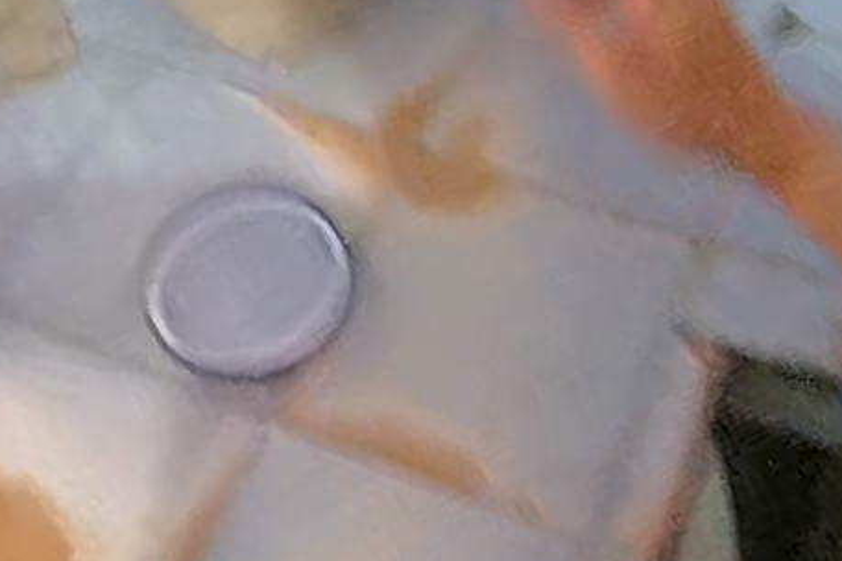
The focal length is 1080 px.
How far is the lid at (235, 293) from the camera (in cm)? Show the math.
Opposite edges: (141, 281), (354, 281)
Actual size: about 12.8 cm
Size in the image = 354 - 141 = 213 px
Depth = focal length * actual size / size in the image = 1080 * 12.8 / 213 = 64.9 cm
